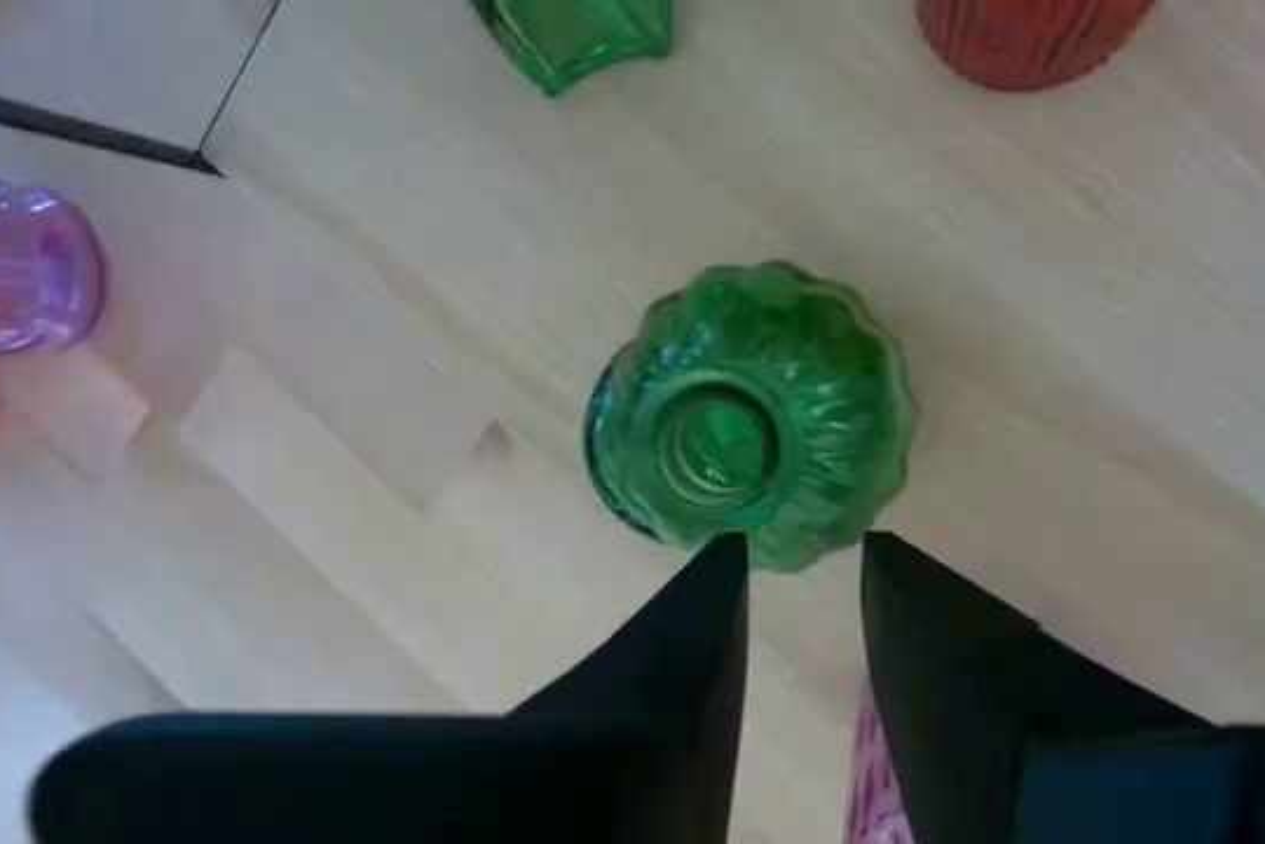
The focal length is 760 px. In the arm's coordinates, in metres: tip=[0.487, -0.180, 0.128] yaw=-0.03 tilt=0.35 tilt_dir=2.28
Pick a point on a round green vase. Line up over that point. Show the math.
Round green vase: pixel (753, 451)
Going straight down, the gripper lands at: (825, 522)
Offset right in the image ~ -0.011 m
Offset up in the image ~ 0.014 m
Image right, in the arm's axes = (cos(yaw), sin(yaw)) = (cos(-0.03), sin(-0.03)) = (1.000, -0.030)
Image up, in the arm's axes = (-sin(yaw), cos(yaw)) = (0.030, 1.000)
Move = offset right * image right + offset up * image up = -0.011 * (1.000, -0.030) + 0.014 * (0.030, 1.000) = (-0.011, 0.014) m
Goal = tip + move = (0.487, -0.180) + (-0.011, 0.014) = (0.476, -0.166) m
Distance to move = sqrt((-0.011)**2 + 0.014**2) = 0.018 m
Lined up already (within 0.02 m)? 0.018 < 0.02, so yes
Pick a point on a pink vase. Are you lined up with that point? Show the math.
Pink vase: pixel (22, 266)
Going straight down, the gripper lands at: (825, 522)
Offset right in the image ~ -0.296 m
Offset up in the image ~ 0.063 m
Image right, in the arm's axes = (cos(yaw), sin(yaw)) = (cos(-0.03), sin(-0.03)) = (1.000, -0.030)
Image up, in the arm's axes = (-sin(yaw), cos(yaw)) = (0.030, 1.000)
Move = offset right * image right + offset up * image up = -0.296 * (1.000, -0.030) + 0.063 * (0.030, 1.000) = (-0.294, 0.072) m
Goal = tip + move = (0.487, -0.180) + (-0.294, 0.072) = (0.193, -0.108) m
Distance to move = sqrt((-0.294)**2 + 0.072**2) = 0.303 m
Lined up (within 0.02 m)? 0.303 >= 0.02, so no
